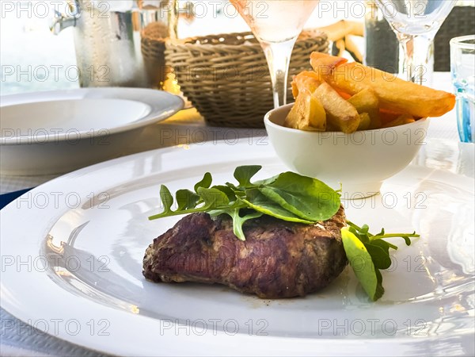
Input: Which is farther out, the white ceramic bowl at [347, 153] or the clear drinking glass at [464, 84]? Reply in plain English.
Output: The clear drinking glass is further.
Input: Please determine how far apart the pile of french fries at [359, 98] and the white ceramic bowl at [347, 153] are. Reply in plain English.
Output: The distance is about 4.2 centimetres.
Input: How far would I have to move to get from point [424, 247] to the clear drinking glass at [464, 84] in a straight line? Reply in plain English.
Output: Around 27.1 centimetres.
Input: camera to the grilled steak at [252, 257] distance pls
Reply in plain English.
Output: The camera is 60.6 centimetres from the grilled steak at [252, 257].
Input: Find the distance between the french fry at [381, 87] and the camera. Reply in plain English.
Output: 71.4 centimetres, roughly.
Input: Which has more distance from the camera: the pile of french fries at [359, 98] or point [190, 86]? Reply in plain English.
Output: Point [190, 86] is further.
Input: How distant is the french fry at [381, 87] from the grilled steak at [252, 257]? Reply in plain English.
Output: That's roughly 17.7 centimetres.
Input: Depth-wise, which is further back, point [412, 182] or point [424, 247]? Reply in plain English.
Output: My answer is point [412, 182].
